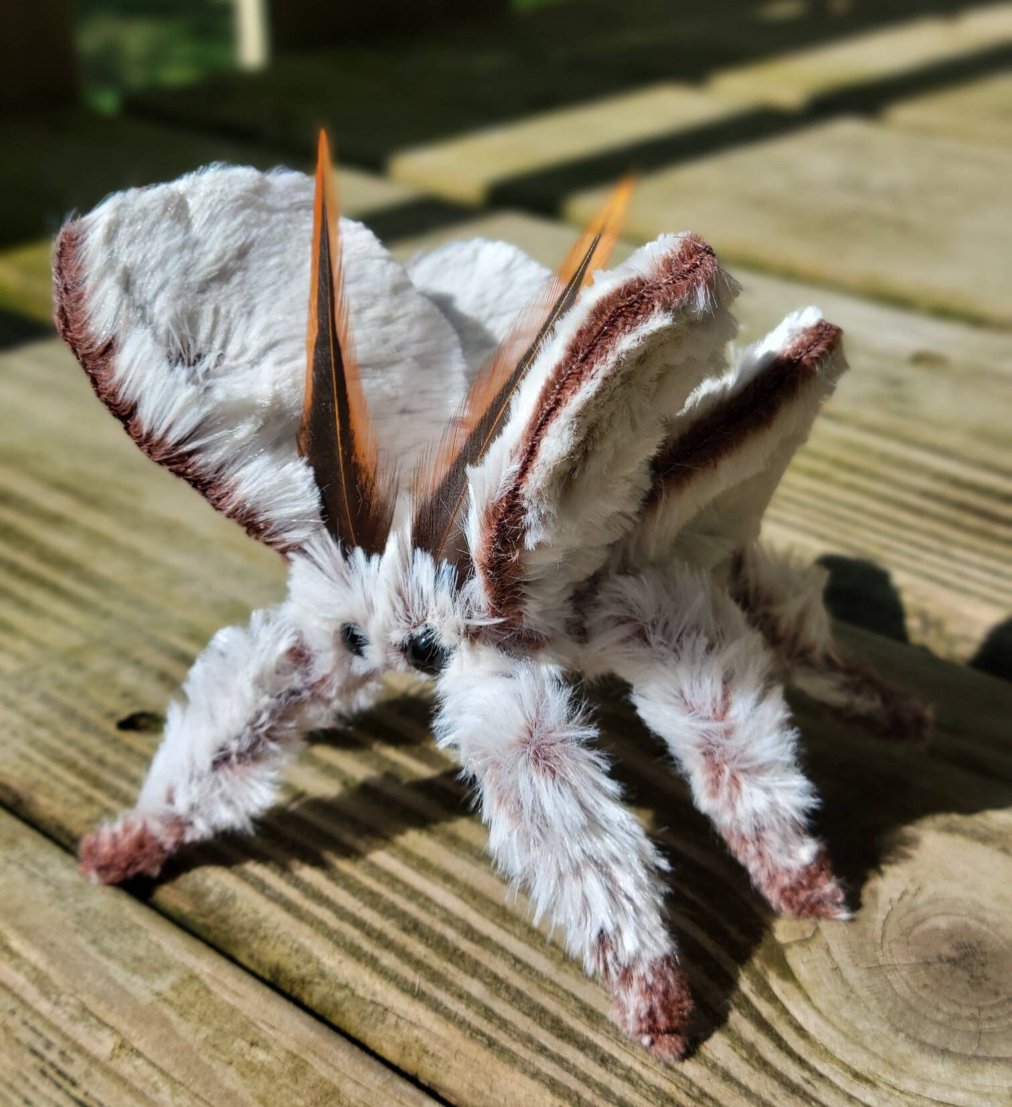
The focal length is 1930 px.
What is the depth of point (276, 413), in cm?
32.4
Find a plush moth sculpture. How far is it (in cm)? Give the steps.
Location: (480, 532)
Edge pixels: (122, 192), (846, 910)
Size in the image = √((846 - 122)² + (910 - 192)²) = 1020 px
Physical size ≈ 17.2 cm
Distance from the camera = focal length · physical size / size in the image = 1930 · 17.2 / 1020 = 32.5 cm
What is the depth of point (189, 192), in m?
0.318
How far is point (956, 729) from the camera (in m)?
0.383
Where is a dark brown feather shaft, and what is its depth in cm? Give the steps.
Location: (338, 398)
Edge pixels: (321, 133), (355, 545)
Size in the image = √((355 - 321)² + (545 - 133)²) = 413 px
Physical size ≈ 6.9 cm
Distance from the camera = focal length · physical size / size in the image = 1930 · 6.9 / 413 = 32.2 cm
